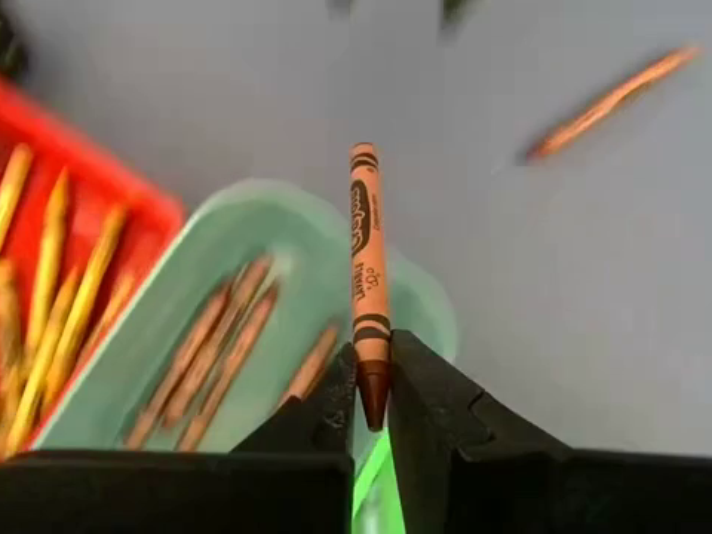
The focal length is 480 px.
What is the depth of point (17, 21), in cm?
22.8
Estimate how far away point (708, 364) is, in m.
0.224
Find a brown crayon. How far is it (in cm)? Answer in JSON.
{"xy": [678, 58], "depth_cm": 22.1}
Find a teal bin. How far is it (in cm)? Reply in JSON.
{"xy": [260, 215], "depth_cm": 18.6}
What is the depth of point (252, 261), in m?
0.216
